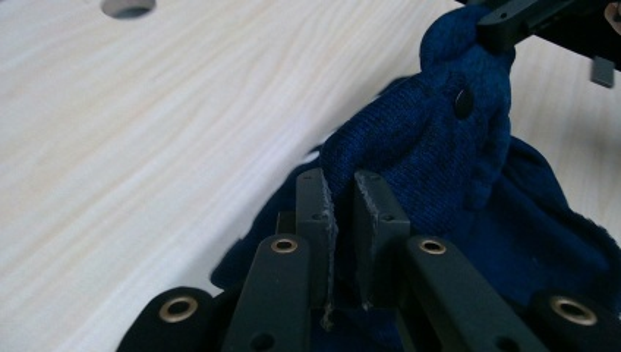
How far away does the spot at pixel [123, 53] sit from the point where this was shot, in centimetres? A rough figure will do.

About 28 centimetres from the camera.

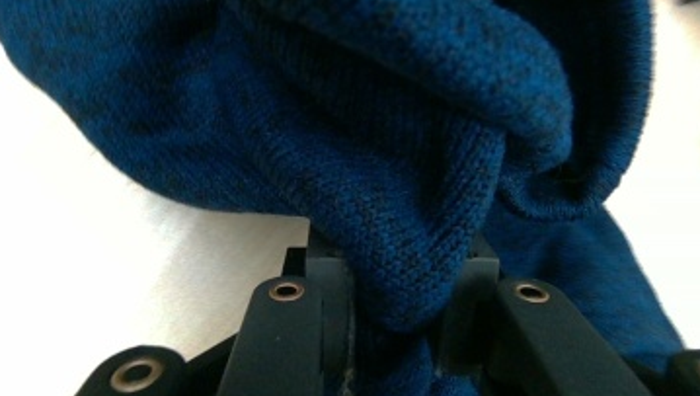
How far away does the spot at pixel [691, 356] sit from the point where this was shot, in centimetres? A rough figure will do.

About 6 centimetres from the camera.

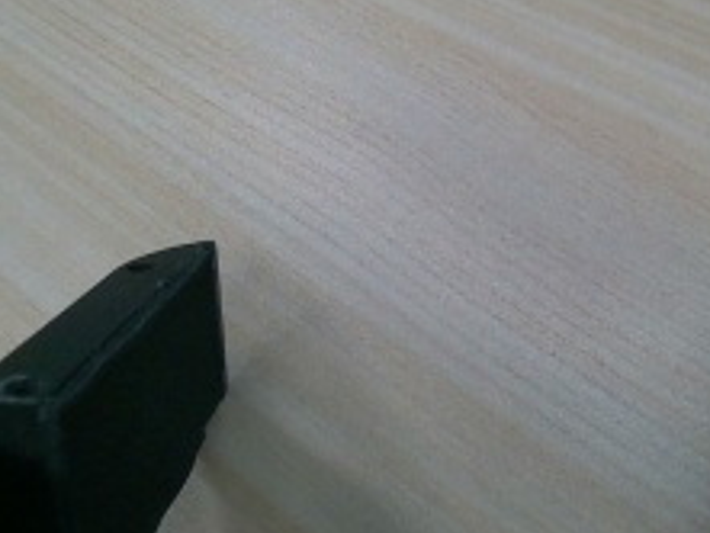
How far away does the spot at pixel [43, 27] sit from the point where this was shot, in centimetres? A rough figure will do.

About 14 centimetres from the camera.

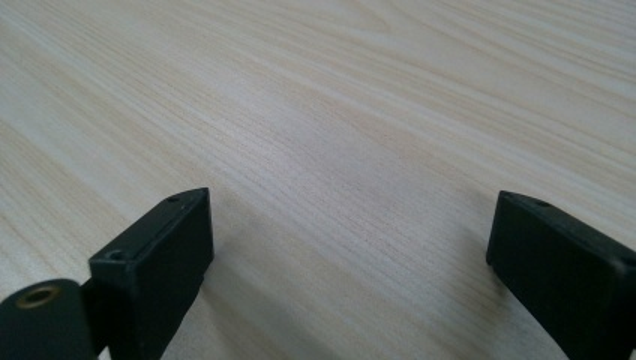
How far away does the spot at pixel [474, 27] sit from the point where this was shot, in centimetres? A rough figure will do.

About 15 centimetres from the camera.

